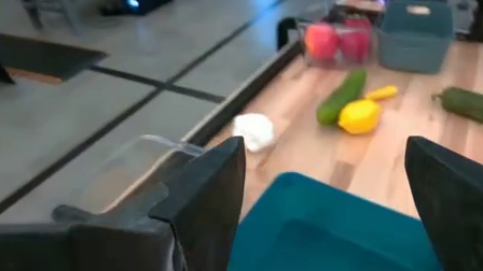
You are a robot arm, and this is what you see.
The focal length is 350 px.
1. Still short of the teal bin near (x=317, y=231) after the jaws advance 16 cm straight ahead? (yes/no)
Yes.
2. From the gripper's perspective, how far above or below its aim is the teal bin near (x=317, y=231), in centimeters?
I'd say 23.3 cm down.
